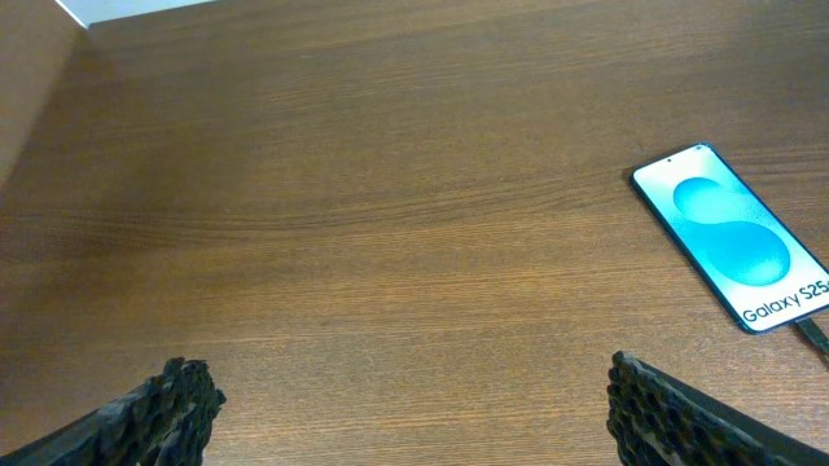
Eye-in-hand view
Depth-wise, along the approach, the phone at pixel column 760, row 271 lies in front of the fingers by 20 cm.
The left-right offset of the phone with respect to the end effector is 26 cm right.
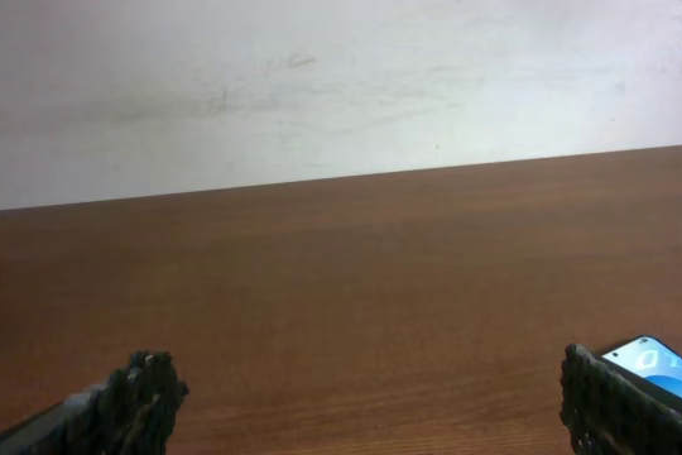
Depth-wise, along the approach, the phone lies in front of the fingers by 15 cm.
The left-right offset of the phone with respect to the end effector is 19 cm right.
